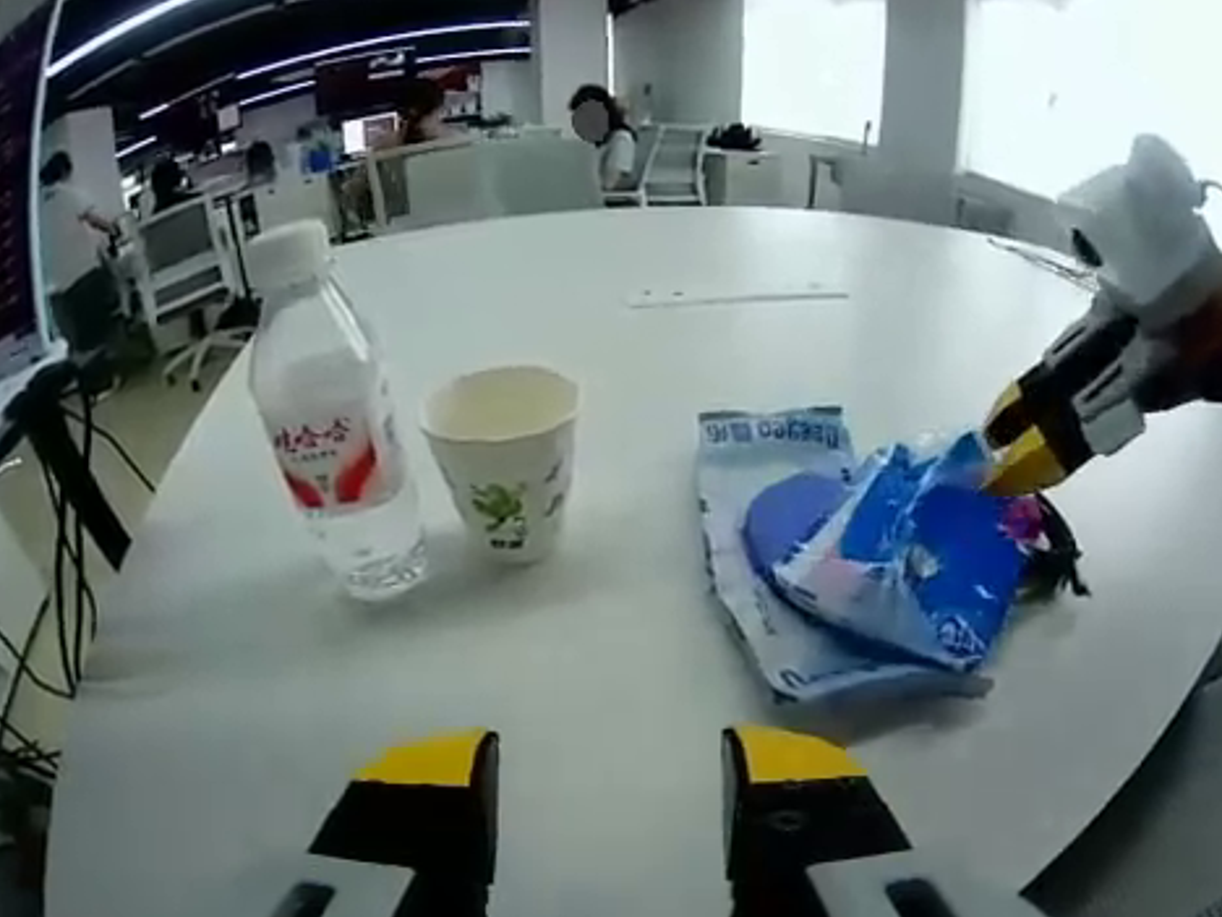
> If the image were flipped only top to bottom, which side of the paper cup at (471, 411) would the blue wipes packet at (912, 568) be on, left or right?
Right.
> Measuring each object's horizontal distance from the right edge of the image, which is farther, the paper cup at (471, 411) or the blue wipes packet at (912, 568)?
The paper cup.
